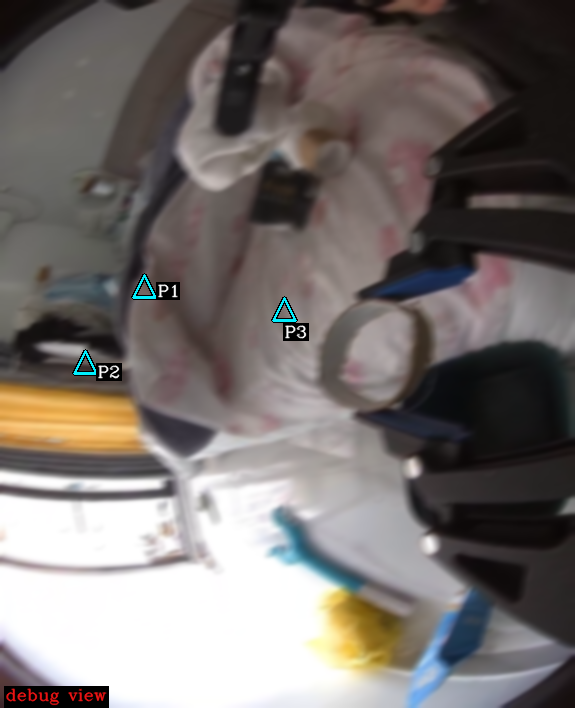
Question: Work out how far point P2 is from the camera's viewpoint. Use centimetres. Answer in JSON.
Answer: {"estimate_cm": 139.9}

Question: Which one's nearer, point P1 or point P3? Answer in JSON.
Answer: {"estimate": "point P3"}

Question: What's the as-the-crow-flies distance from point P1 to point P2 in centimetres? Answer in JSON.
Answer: {"estimate_cm": 158.8}

